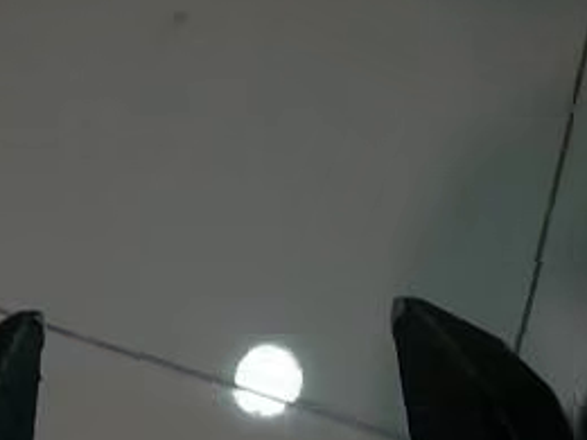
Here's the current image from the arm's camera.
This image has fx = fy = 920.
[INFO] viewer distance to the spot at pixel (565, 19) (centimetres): 75.7
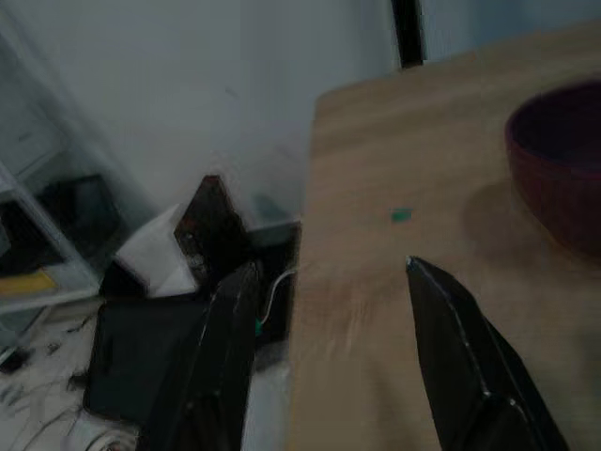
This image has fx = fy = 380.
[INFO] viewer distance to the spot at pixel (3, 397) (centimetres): 122.7
